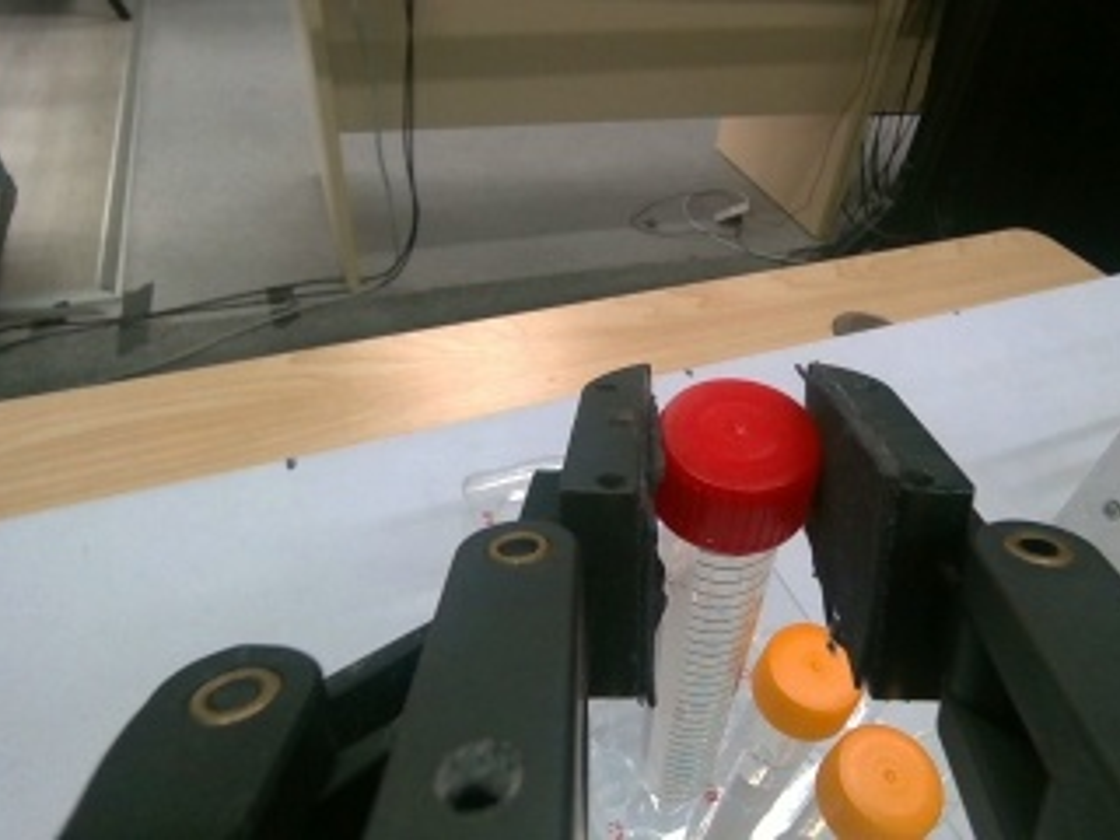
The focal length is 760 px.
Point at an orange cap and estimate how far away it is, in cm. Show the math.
Position in the image: (880, 792)
Endpoints: (817, 782), (939, 782)
Span in the image = 939 − 817 = 122 px
Actual span ≈ 2.2 cm
Distance = focal length × actual span / span in the image = 760 × 2.2 / 122 = 13.7 cm
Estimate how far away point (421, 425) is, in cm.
38.6
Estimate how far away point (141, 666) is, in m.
0.255
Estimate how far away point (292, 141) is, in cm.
208.4
